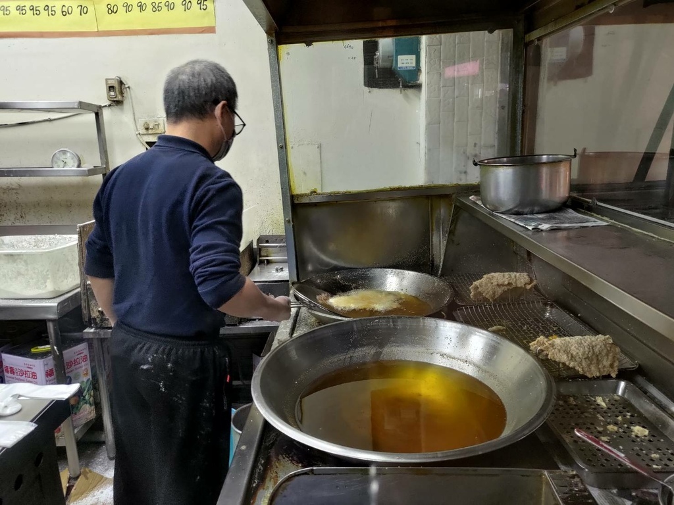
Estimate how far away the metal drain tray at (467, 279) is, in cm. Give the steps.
Endpoints: (443, 277), (545, 298)
Physical span ~ 38.0 cm
Span in pixels = sqrt((545 - 443)**2 + (298 - 277)**2) = 104 px
Focal length ~ 450 px
Distance from the camera = focal length * physical span / span in pixels = 450 * 38.0 / 104 = 164.4 cm
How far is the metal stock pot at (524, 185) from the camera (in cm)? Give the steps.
Endpoints: (472, 163), (576, 152)
Physical span ~ 31.2 cm
Span in pixels = sqrt((576 - 472)**2 + (163 - 152)**2) = 105 px
Distance from the camera = focal length * physical span / span in pixels = 450 * 31.2 / 105 = 133.7 cm
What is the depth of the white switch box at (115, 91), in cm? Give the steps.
Endpoints: (114, 77), (114, 103)
Physical span ~ 15.3 cm
Span in pixels = 103 - 77 = 26 px
Distance from the camera = focal length * physical span / span in pixels = 450 * 15.3 / 26 = 264.8 cm
